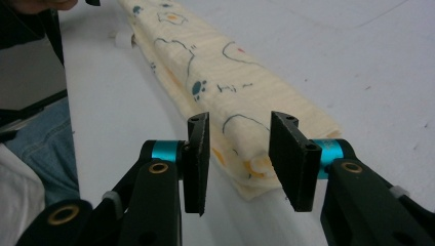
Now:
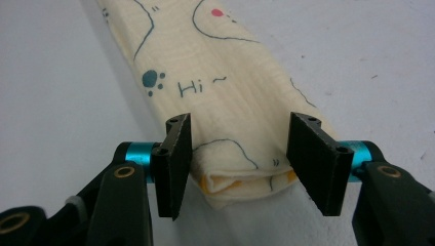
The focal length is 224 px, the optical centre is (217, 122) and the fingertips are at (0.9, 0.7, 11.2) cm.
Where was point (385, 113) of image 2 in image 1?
[379, 116]
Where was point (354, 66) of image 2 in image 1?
[350, 81]
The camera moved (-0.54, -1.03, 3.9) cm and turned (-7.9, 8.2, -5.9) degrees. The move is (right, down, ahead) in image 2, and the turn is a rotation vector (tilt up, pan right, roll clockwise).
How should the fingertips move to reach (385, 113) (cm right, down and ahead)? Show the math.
In image 1: (379, 116)
Lens distortion: small
Corrected for the turn = (379, 116) rotated by (7.9, -8.2, 5.9) degrees = (337, 101)
Disparity in x = 337 - 385 = -48 px
Pixels from centre = 337 - 217 = 120 px
Depth = (focal length · move right - pixels from centre · move ahead) / disparity = (224 · (-0.54) - 120 · 3.9) / (-48) = (-120.96 - 468) / (-48) = -588.96 / (-48) = 12.3 cm
Right of the camera = (x - centre x) · depth / focal length = (385 - 217) · 12.3 / 224 = 9.2 cm
Down from the camera = (y - centre y) · depth / focal length = (113 - 122) · 12.3 / 224 = -0.5 cm
Offset = (right, down, depth) - fingertips = (9.2, -0.5, 12.3) - (0.9, 0.7, 11.2) = (8.3, -1.2, 1.1) cm
Is that point where the fingertips would close? no
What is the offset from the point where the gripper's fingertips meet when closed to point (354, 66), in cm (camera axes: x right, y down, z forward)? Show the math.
In image 1: (350, 81)
Lens distortion: small
Corrected for the turn = (350, 81) rotated by (7.9, -8.2, 5.9) degrees = (318, 64)
Disparity in x = 318 - 354 = -36 px
Pixels from centre = 318 - 217 = 101 px
Depth = (focal length · move right - pixels from centre · move ahead) / disparity = (224 · (-0.54) - 101 · 3.9) / (-36) = (-120.96 - 393.9) / (-36) = -514.86 / (-36) = 14.3 cm
Right of the camera ≈ 8.9 cm
Down from the camera ≈ -3.7 cm
Offset = (right, down, depth) - fingertips = (8.9, -3.7, 14.3) - (0.9, 0.7, 11.2) = (8.0, -4.4, 3.1) cm
Is that point where the fingertips would close? no
